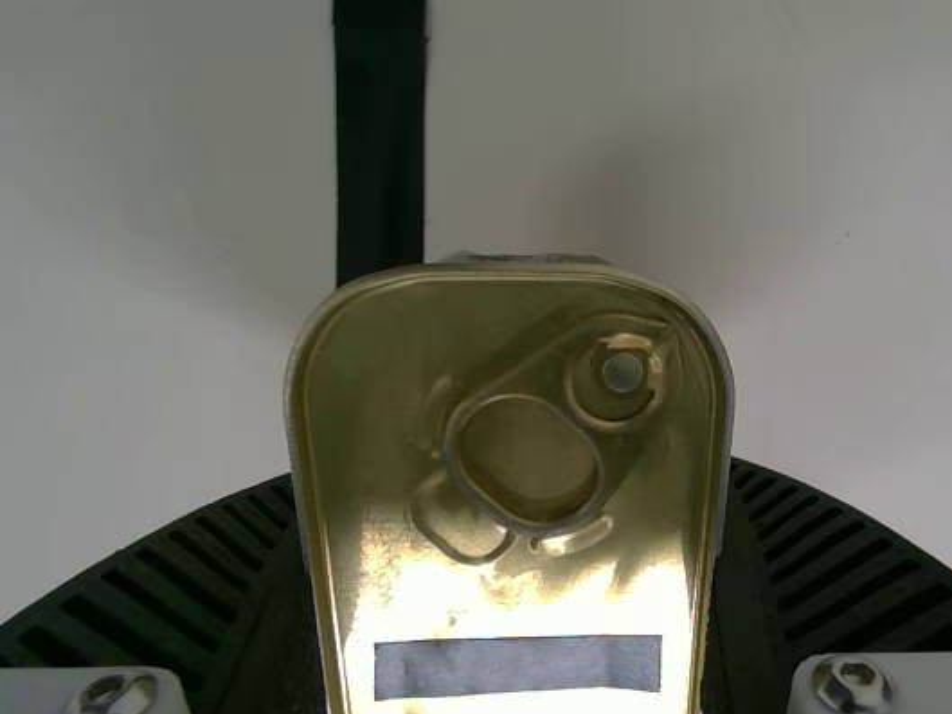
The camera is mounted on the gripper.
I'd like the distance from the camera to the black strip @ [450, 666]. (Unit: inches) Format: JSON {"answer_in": 3.6}
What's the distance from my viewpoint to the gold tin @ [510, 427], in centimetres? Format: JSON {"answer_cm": 8.5}
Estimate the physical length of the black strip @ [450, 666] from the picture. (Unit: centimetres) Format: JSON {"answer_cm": 3.7}
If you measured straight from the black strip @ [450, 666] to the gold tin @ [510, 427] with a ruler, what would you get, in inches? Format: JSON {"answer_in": 1.3}
